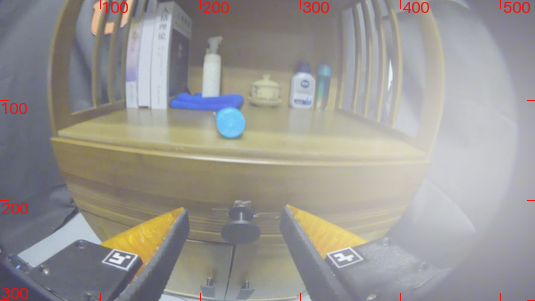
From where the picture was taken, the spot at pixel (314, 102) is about 596mm away.
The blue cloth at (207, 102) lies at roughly 436mm from the camera.
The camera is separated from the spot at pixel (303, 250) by 99mm.
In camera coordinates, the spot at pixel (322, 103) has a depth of 587mm.
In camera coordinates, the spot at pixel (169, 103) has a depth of 396mm.
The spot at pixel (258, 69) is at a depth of 549mm.
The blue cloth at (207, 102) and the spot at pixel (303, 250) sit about 427mm from each other.
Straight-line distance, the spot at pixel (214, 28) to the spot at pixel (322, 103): 440mm.
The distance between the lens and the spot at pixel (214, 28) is 472mm.
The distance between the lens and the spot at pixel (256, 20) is 476mm.
